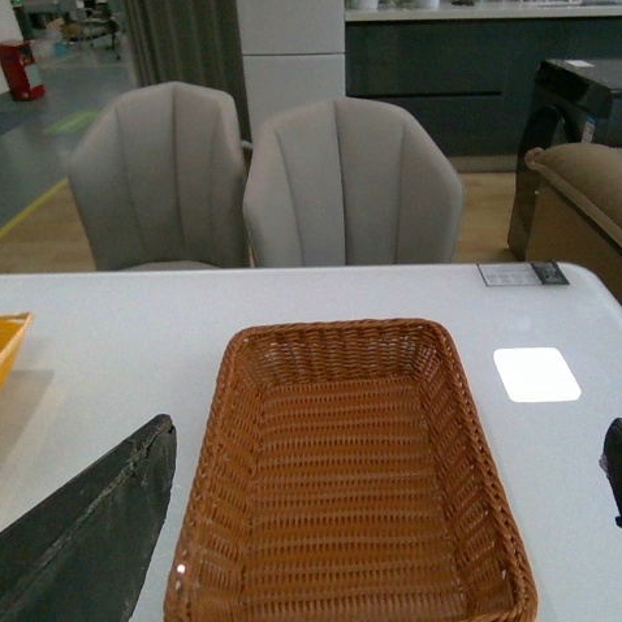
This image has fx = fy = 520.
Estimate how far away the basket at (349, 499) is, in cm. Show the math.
Physical size ≈ 23.8 cm
Edges: (197, 471), (495, 469)
Size in pixels = √((495 - 197)² + (471 - 469)²) = 298 px
Distance from the camera = focal length × physical size / size in pixels = 520 × 23.8 / 298 = 41.5 cm
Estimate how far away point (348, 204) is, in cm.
116.2
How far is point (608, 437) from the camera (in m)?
0.100
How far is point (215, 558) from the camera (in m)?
0.380
